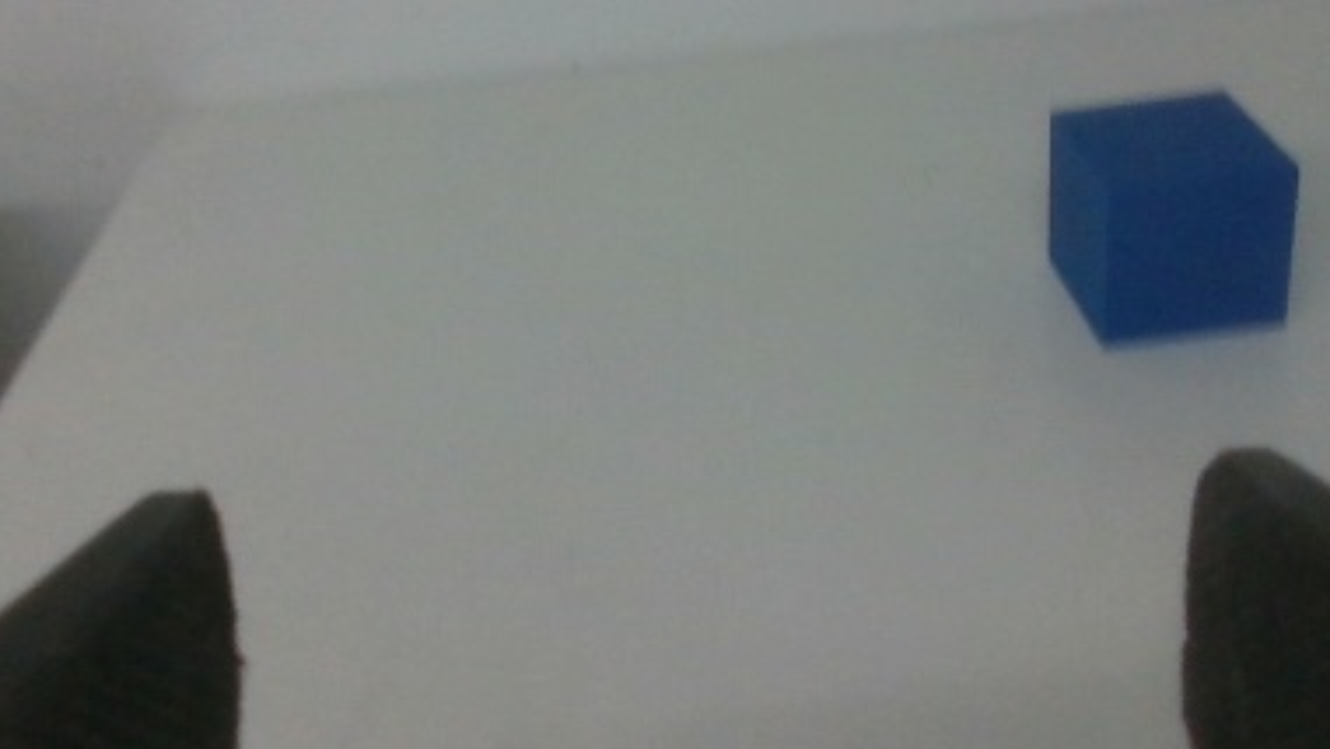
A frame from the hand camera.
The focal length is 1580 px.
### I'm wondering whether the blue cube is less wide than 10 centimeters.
yes

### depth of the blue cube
42.1 centimeters

